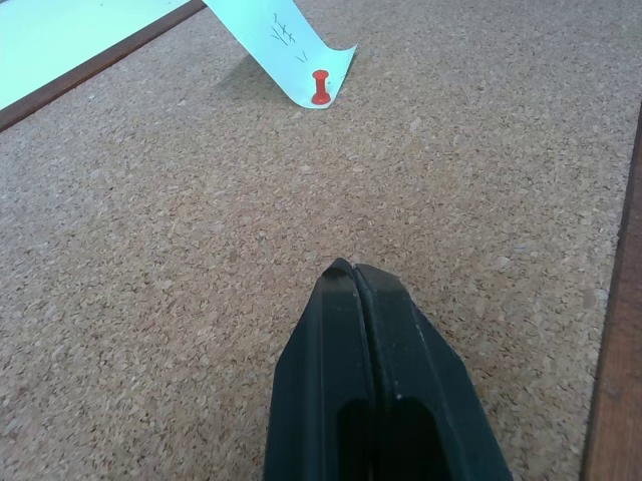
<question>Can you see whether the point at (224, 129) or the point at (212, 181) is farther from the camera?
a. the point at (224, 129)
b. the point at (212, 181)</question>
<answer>a.</answer>
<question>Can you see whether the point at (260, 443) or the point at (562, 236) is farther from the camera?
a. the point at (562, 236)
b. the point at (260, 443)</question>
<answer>a.</answer>
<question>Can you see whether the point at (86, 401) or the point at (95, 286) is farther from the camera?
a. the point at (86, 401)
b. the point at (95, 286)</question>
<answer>b.</answer>
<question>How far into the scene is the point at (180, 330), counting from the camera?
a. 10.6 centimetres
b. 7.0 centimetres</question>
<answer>a.</answer>
